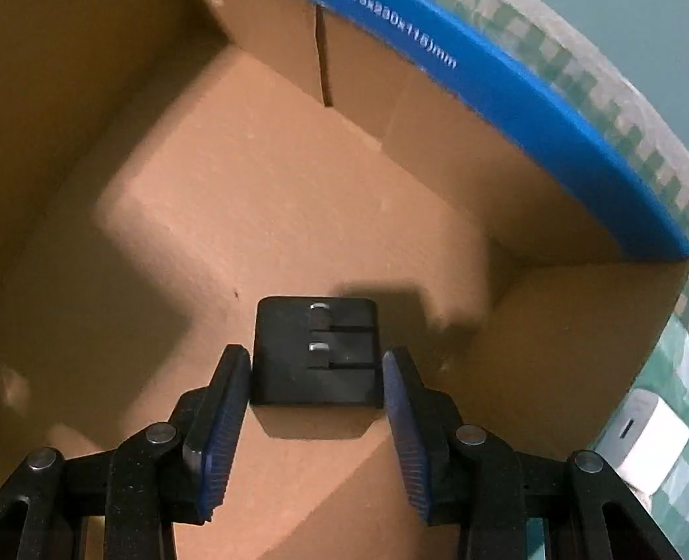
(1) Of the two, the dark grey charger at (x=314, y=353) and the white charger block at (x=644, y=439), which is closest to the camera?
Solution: The dark grey charger, I think.
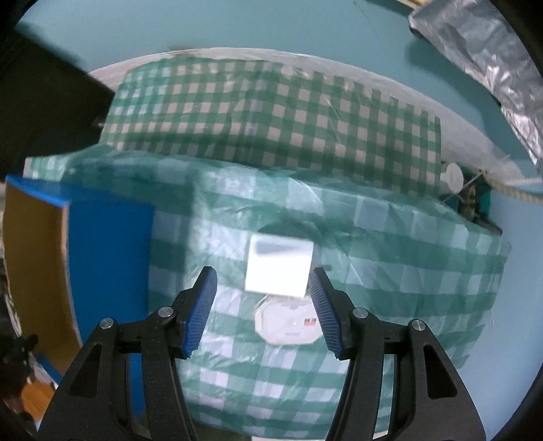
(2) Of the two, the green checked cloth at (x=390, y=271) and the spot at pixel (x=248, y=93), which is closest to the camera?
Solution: The green checked cloth at (x=390, y=271), I think.
